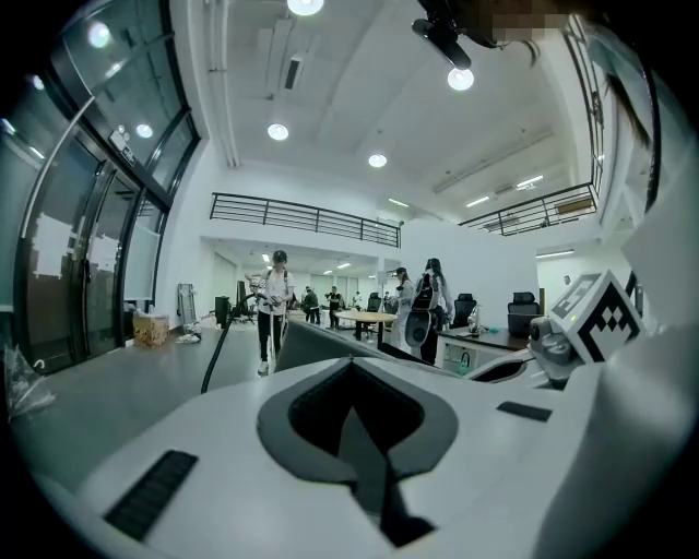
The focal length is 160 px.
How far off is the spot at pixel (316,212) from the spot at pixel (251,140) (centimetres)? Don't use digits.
three hundred twelve centimetres
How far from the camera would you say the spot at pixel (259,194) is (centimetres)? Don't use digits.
four hundred twelve centimetres
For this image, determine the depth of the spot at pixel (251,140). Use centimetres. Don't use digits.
three hundred seventy centimetres
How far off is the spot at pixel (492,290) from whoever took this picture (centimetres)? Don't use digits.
two hundred ninety-six centimetres
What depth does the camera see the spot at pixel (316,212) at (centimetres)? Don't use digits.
four hundred eighty-two centimetres
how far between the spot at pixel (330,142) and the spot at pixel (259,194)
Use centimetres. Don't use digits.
two hundred eighty-eight centimetres
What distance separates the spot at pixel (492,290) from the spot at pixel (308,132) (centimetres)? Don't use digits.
six hundred fifty-three centimetres
